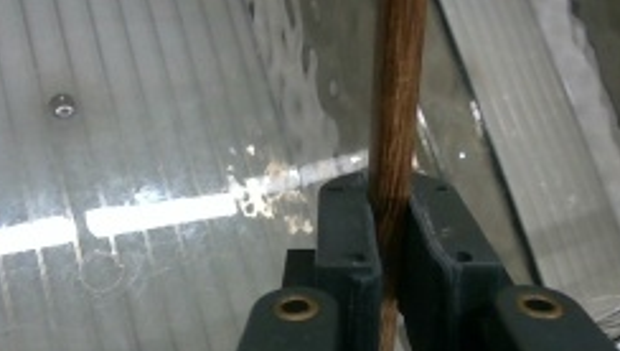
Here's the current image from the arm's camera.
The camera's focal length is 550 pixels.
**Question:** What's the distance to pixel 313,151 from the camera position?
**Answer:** 20.0 cm.

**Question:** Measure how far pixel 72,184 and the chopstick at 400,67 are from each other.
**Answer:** 12.5 cm.

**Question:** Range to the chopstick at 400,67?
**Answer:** 8.9 cm.

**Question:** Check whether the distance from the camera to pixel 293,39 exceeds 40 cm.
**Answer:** No.

